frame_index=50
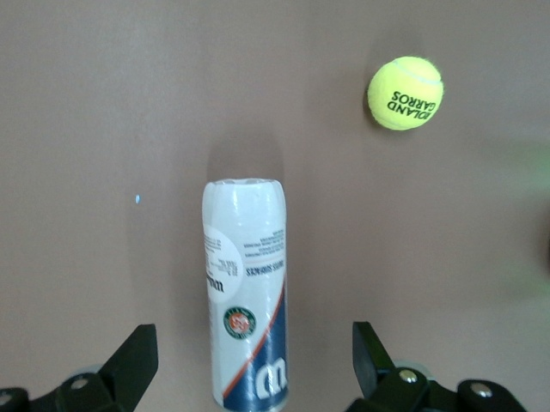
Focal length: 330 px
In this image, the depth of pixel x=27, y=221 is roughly 29.5 cm.
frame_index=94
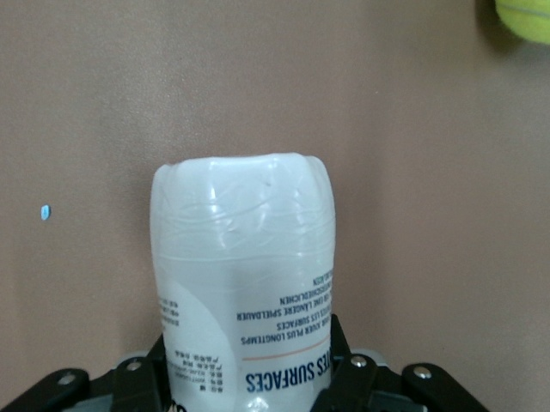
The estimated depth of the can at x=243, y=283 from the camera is 10.3 cm.
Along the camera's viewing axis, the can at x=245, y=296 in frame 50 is 27.7 cm out.
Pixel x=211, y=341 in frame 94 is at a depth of 10.5 cm.
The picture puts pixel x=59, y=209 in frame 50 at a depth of 30.0 cm.
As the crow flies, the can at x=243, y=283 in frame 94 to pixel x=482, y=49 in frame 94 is 18.5 cm.
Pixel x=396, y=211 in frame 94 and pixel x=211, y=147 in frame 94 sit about 10.6 cm from each other.
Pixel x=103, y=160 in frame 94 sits 16.1 cm from the camera.
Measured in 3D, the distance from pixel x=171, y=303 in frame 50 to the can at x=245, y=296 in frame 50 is 10.4 cm.
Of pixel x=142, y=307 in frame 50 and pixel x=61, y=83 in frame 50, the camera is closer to pixel x=61, y=83 in frame 50.
